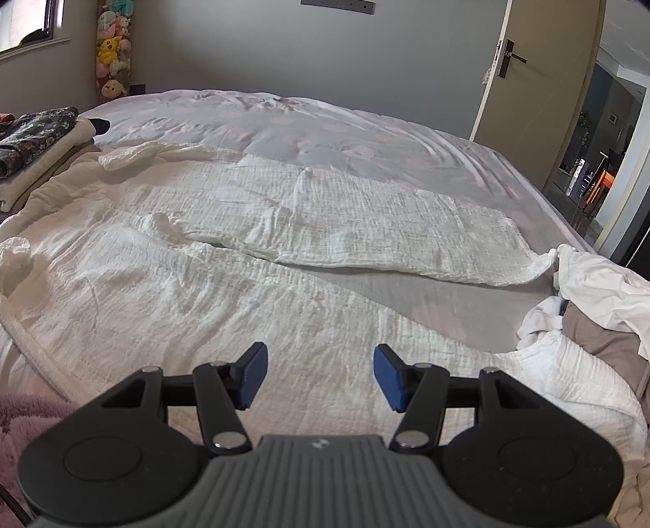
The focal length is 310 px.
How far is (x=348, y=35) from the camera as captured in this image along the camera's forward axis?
1.505 meters

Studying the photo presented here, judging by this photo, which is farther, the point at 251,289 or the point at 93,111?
the point at 93,111

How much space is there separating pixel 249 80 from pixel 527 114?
1791mm

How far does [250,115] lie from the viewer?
32.98 inches

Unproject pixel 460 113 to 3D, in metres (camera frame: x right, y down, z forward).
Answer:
(0.854, -0.957, 1.671)

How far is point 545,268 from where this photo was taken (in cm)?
40.0

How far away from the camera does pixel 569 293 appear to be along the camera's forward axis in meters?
0.293

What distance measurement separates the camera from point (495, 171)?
2.803ft

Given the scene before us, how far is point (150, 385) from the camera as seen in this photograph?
7.3cm

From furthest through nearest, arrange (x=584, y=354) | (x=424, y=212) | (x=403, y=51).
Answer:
(x=403, y=51), (x=424, y=212), (x=584, y=354)

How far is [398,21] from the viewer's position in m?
1.402

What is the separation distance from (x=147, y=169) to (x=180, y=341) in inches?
15.69

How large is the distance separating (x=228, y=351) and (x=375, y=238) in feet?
0.844

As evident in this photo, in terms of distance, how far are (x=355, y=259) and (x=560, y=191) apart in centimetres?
388.5

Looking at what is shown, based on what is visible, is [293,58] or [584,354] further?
[293,58]

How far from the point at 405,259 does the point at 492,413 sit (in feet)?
1.148

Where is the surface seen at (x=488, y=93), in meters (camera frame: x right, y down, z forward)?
(0.963, -1.019, 1.453)

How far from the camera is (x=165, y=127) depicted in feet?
2.256

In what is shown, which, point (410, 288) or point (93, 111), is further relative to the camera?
point (93, 111)

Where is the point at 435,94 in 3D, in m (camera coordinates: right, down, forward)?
(0.683, -1.058, 1.638)

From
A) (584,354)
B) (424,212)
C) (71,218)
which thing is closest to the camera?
(584,354)

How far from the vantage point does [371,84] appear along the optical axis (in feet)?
5.486

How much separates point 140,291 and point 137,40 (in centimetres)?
228.2
